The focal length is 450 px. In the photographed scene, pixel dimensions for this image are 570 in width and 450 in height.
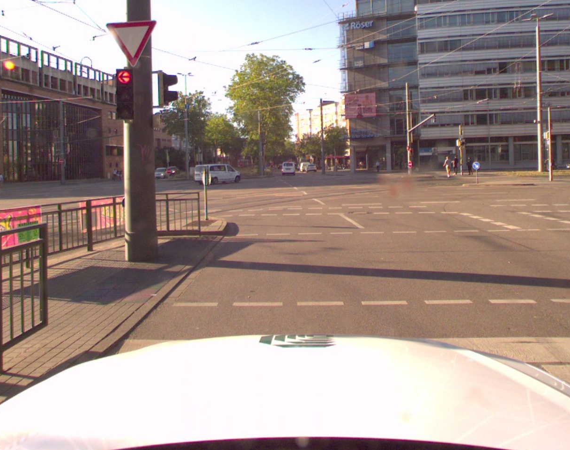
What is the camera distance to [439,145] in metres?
60.6

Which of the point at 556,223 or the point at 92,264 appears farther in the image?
the point at 556,223

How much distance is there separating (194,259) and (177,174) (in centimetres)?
6210

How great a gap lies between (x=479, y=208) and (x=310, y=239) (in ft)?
25.8

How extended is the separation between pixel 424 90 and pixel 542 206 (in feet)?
155

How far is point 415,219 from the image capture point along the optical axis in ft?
40.3

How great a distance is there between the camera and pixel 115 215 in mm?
9456

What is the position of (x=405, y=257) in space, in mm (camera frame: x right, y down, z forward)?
(1967, 502, 7477)

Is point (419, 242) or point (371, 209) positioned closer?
point (419, 242)

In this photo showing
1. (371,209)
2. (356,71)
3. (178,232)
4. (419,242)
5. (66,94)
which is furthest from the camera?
(66,94)

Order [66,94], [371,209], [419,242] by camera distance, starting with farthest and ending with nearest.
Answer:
[66,94]
[371,209]
[419,242]

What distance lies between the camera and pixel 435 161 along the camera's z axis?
60.9 meters

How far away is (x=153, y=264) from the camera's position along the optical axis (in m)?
7.37

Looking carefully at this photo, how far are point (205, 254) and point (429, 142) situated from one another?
190 feet

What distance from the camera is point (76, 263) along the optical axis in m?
7.59

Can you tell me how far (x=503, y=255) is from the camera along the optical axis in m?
7.53

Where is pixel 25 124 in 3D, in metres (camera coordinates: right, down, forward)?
(-36.31, -14.05, 62.92)

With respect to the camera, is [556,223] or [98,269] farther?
[556,223]

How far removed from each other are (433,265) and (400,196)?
13083 millimetres

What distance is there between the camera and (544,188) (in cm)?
2212

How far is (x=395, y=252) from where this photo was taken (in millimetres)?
7874

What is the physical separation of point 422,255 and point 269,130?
71.9 m

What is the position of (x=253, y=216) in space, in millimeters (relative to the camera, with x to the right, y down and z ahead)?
(-939, -297, 13962)
